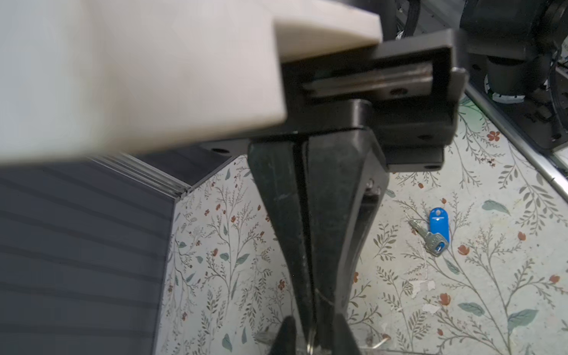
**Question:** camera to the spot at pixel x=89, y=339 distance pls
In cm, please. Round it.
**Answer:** 51

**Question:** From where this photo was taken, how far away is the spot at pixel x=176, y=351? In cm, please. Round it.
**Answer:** 51

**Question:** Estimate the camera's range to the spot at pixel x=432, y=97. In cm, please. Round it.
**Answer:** 9

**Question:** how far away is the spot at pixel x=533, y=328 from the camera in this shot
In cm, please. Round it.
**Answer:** 21

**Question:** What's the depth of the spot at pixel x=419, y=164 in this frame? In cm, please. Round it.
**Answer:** 11

